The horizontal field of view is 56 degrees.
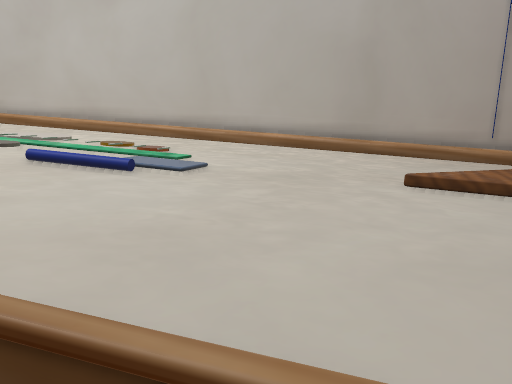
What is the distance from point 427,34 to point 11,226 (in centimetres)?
103.6

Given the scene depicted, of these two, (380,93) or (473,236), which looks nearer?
(473,236)

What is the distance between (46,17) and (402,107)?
1.07m

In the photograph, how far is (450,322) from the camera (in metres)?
0.20

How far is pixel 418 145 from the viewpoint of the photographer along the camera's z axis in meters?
1.11

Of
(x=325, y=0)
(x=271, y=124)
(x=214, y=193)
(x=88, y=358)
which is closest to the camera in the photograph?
(x=88, y=358)

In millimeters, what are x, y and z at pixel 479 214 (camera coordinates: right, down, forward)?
(209, 21, 452)

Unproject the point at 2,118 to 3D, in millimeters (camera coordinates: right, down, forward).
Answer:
(-791, -229, 1505)

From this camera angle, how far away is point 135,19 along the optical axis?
134.5 centimetres

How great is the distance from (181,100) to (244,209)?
3.212ft

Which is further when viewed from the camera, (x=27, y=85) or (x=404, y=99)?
(x=27, y=85)

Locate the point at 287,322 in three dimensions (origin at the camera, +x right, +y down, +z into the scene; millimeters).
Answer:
(13, 52, 194)

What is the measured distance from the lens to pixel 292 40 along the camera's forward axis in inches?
47.53

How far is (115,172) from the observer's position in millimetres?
585

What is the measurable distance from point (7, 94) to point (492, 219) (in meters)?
1.52

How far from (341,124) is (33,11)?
39.19 inches

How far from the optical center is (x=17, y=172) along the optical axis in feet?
1.77

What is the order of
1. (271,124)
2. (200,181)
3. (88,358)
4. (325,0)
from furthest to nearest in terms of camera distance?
(271,124) > (325,0) > (200,181) > (88,358)

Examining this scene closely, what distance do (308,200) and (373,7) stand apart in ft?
2.71

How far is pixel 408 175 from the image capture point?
607 millimetres

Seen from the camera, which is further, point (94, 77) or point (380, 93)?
point (94, 77)

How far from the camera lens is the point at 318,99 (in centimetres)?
120.6

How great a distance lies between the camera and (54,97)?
4.833 ft
